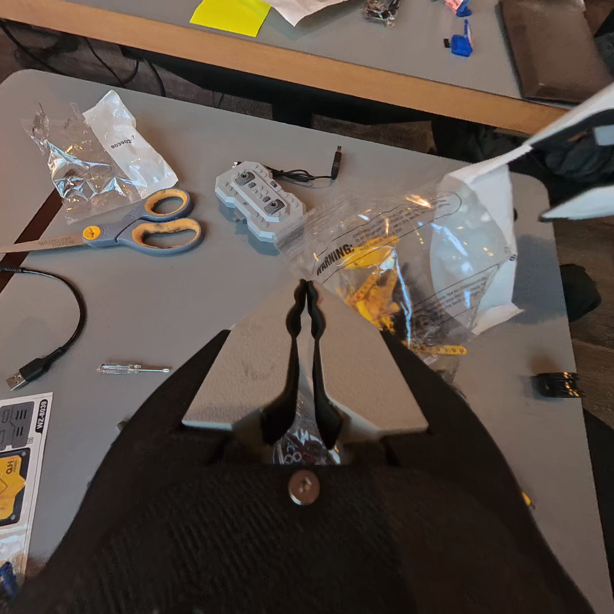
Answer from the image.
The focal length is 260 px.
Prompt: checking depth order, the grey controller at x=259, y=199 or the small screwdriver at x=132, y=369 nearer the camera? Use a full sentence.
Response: Comparing how far the grey controller at x=259, y=199 and the small screwdriver at x=132, y=369 are from the camera, the nearer is the small screwdriver.

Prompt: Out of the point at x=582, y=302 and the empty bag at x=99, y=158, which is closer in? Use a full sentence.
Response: For the point at x=582, y=302 versus the empty bag at x=99, y=158, closer to the camera is the empty bag at x=99, y=158.

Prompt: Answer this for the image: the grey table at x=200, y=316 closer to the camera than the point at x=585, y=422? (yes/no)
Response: yes

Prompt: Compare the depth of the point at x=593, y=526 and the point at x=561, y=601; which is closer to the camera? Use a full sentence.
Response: Comparing the point at x=593, y=526 and the point at x=561, y=601, the smaller distance from the camera belongs to the point at x=561, y=601.

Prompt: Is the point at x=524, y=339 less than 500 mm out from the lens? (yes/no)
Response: yes

